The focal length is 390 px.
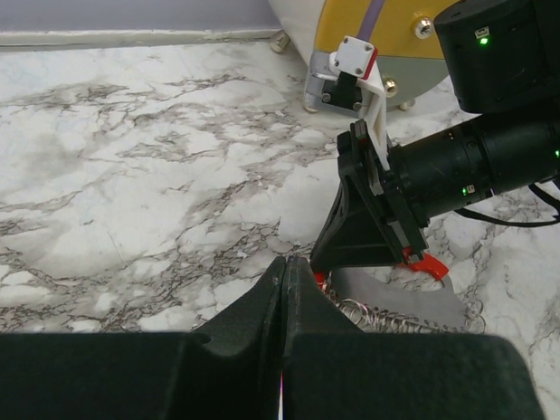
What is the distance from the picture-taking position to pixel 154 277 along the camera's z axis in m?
0.315

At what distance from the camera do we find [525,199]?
19.83 inches

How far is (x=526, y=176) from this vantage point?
239 mm

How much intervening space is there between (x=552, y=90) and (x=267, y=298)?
0.210 metres

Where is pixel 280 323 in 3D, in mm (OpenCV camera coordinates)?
(0, 26, 88)

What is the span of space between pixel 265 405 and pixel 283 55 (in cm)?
55.2

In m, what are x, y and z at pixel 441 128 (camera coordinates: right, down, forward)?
(0.233, -0.118, 0.552)

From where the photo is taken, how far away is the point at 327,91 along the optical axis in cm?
23.3

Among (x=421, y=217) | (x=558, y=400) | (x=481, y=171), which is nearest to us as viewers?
(x=481, y=171)

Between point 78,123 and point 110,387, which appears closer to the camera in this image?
point 110,387

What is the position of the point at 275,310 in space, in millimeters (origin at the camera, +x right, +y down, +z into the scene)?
(-1, 24, 92)

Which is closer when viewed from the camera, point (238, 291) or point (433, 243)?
point (238, 291)

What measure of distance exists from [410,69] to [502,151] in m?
0.264

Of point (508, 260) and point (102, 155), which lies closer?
point (102, 155)

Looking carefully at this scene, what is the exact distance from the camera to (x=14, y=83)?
0.399m

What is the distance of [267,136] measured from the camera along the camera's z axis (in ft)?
1.464

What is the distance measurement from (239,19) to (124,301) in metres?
0.431

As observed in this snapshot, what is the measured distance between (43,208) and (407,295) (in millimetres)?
324

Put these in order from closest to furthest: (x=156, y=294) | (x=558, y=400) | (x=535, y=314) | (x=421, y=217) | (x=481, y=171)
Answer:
(x=481, y=171)
(x=421, y=217)
(x=156, y=294)
(x=558, y=400)
(x=535, y=314)

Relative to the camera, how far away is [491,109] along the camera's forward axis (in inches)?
8.87

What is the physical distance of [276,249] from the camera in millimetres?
359

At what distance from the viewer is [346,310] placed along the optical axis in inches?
13.30

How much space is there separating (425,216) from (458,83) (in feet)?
0.294
